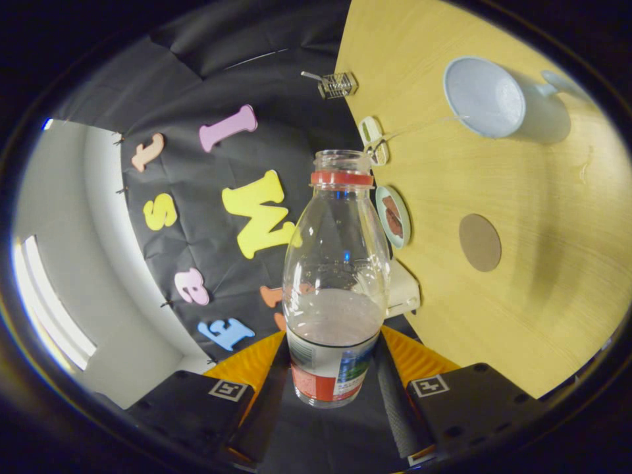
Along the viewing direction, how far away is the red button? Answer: I'd need a view that shows the red button, and this one doesn't.
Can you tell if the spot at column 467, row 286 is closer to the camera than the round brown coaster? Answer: No
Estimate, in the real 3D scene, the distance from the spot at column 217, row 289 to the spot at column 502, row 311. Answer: That's roughly 121.6 cm.
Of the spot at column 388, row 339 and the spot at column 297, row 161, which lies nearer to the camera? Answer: The nearer one is the spot at column 388, row 339.
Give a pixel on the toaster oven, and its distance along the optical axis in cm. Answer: I'd need a view that shows the toaster oven, and this one doesn't.
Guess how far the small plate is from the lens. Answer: Estimated at 58.4 cm.
